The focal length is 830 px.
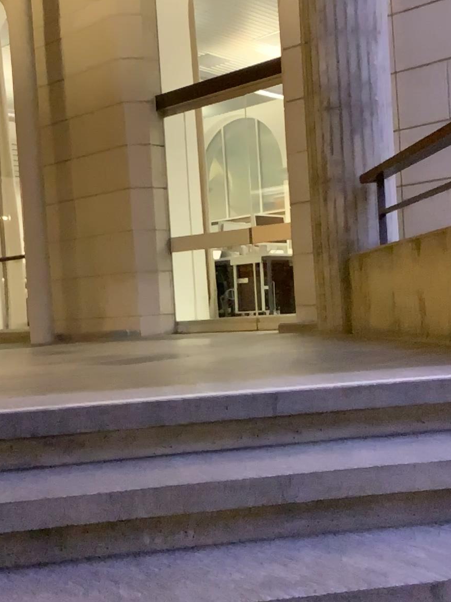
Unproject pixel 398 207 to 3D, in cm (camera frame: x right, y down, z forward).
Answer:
(93, -50, 443)

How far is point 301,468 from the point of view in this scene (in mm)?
1893

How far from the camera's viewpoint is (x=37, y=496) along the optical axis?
6.02ft

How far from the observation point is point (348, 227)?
4.91 m

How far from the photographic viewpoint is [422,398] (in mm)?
2272

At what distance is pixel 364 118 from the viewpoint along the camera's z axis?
4942 millimetres

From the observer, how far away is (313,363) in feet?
8.91

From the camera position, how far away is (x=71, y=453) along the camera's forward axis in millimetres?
2088

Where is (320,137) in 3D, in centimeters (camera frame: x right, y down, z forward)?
(57, -97, 495)

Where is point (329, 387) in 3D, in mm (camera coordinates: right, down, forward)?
(281, 233, 2241)

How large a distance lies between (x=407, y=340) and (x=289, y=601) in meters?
2.43

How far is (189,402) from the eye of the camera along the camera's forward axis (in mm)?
2182

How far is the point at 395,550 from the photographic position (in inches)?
67.3
